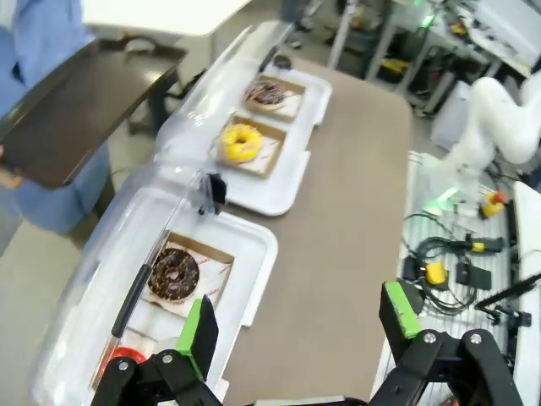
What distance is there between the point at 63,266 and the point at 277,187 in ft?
4.36

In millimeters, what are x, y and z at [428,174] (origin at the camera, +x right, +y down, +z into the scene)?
(507, -102, 881)

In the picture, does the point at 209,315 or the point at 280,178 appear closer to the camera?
the point at 209,315

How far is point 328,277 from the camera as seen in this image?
56.2 centimetres

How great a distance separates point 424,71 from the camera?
86.27 inches

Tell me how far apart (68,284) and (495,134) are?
3.159 feet

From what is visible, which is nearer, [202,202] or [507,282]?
[202,202]

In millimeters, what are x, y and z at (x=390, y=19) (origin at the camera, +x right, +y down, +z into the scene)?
(815, -1262, 1675)

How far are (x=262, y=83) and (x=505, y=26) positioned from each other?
192.7 cm

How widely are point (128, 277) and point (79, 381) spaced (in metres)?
0.22

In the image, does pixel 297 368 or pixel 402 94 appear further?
pixel 402 94

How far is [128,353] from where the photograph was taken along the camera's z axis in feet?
1.37

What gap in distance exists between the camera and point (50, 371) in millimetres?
377

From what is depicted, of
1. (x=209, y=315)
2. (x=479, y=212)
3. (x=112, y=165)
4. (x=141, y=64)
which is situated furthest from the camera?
(x=112, y=165)

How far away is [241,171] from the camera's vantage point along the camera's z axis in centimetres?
62.3

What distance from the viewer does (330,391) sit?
0.46 meters

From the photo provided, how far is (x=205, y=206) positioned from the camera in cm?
53.3

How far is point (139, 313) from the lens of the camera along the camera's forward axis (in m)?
0.48

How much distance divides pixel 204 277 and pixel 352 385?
330 mm

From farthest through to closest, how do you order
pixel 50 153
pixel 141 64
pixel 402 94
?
1. pixel 402 94
2. pixel 141 64
3. pixel 50 153

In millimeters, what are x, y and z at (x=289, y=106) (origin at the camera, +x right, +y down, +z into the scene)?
(51, -254, 751)

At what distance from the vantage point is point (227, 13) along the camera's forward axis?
102.7cm

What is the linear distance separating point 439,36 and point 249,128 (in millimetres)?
1775
